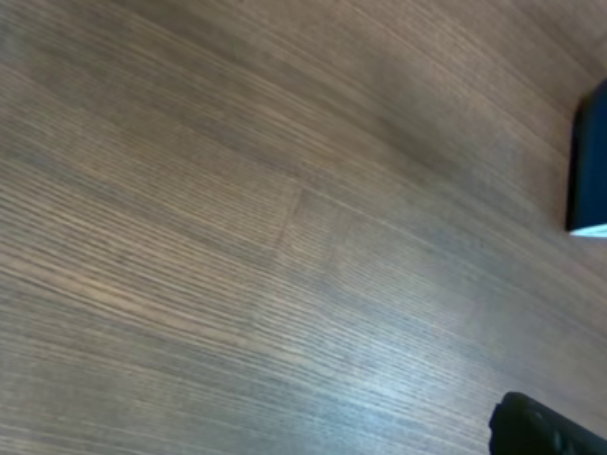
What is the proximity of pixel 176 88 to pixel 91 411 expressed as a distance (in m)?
0.16

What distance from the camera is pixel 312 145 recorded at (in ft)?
0.96

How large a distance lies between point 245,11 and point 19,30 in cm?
11.4

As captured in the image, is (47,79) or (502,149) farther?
(502,149)

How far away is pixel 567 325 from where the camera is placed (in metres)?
0.41

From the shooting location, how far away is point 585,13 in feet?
1.36

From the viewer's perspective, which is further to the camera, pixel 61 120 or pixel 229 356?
pixel 229 356

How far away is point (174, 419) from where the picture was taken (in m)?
0.25

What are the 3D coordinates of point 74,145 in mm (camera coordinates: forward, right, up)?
(225, -106, 38)

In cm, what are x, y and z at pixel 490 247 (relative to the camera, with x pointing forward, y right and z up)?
(36.4, 12.4, -1.4)

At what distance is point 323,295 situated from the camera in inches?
11.62

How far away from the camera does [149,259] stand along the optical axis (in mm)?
242

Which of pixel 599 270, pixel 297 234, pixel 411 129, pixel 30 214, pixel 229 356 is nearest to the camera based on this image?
pixel 30 214

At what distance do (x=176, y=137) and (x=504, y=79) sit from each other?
0.783 feet

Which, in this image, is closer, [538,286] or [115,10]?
[115,10]

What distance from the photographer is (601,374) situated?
16.88 inches

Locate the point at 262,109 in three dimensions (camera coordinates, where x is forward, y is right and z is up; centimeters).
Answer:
(27.5, -2.3, 6.3)

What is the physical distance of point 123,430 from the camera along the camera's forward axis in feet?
0.77

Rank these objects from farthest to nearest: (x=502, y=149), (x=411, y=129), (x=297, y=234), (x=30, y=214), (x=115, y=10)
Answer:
(x=502, y=149) → (x=411, y=129) → (x=297, y=234) → (x=115, y=10) → (x=30, y=214)

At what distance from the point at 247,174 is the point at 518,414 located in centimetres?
20.1

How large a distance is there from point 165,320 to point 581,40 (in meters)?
0.37

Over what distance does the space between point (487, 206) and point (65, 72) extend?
276 millimetres

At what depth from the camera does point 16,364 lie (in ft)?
0.69
